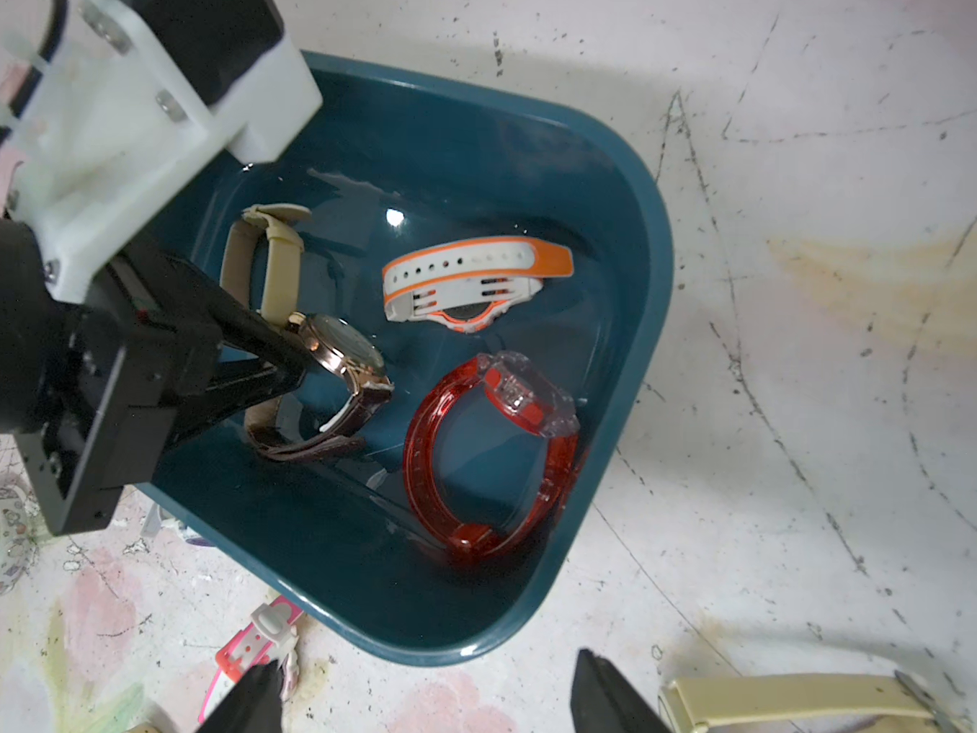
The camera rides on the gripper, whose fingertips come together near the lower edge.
[INFO] the cream buckled watch at (808, 731) forward separation from the jaw tips along the gripper's axis (cm): 4.1
[INFO] tool-frame up/down offset to the cream buckled watch at (808, 731) (cm; positive means up): -7.6
[INFO] the pink-strapped watch at (261, 640) horizontal offset from tool tip (cm; count right as positive): -7.1
[INFO] sideways move to the cream buckled watch at (808, 731) (cm; positive means right): +13.0
[INFO] the pink-strapped watch at (261, 640) distance along gripper axis (cm): 8.4
